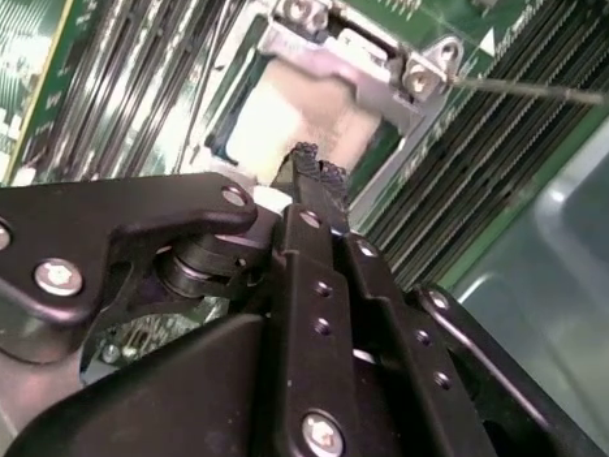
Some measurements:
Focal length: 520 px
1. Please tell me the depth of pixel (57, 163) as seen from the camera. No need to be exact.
18cm
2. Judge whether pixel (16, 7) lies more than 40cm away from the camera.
no
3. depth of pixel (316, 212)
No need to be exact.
13cm
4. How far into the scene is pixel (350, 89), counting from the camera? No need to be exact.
17cm
